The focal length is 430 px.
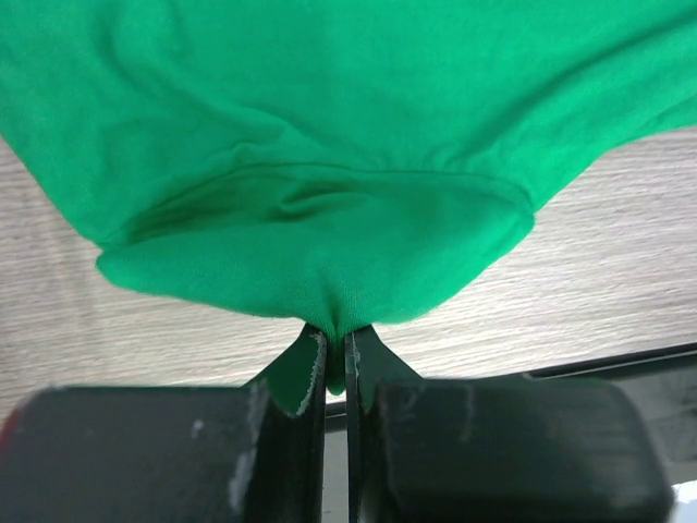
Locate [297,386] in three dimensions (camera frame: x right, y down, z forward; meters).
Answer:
(-0.010, 0.023, 0.081)

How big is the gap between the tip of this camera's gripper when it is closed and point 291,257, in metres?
0.048

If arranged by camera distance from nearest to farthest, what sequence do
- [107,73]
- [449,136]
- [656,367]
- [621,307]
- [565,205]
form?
[107,73] < [449,136] < [565,205] < [621,307] < [656,367]

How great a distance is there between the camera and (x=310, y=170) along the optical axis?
19.3cm

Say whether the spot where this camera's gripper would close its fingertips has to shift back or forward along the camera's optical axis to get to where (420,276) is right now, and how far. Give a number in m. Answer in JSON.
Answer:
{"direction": "forward", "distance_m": 0.053}

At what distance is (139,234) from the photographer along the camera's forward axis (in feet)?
0.624

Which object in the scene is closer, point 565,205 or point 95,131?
point 95,131

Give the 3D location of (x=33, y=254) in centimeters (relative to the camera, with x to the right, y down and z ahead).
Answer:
(-14.1, -0.4, 18.8)

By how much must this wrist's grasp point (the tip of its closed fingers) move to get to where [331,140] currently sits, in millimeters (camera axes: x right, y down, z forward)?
(-5, -74, 42)

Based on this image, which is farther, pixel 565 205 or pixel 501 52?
pixel 565 205

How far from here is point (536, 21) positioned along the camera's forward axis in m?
0.183

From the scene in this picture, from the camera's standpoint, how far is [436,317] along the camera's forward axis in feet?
0.764

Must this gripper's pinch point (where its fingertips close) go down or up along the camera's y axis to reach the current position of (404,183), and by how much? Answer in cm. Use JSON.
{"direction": "up", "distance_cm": 5.6}

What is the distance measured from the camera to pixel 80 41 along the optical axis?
0.530 ft

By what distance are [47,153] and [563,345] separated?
281 mm

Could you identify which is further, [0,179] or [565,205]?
[565,205]

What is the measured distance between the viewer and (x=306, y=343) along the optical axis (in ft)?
0.351

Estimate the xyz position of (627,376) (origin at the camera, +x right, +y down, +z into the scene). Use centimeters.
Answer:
(17.9, 7.2, 27.2)

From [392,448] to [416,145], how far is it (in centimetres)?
17.8

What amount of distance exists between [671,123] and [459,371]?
16.6 cm

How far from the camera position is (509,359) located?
0.251 meters

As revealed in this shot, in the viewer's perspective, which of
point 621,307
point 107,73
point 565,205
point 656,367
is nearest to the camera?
point 107,73

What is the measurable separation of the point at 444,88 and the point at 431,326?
0.397ft

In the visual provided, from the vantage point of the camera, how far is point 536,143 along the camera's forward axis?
7.87 inches

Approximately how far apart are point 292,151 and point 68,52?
3.64 inches

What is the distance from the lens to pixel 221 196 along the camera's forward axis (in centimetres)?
19.0

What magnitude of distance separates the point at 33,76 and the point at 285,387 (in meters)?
0.168
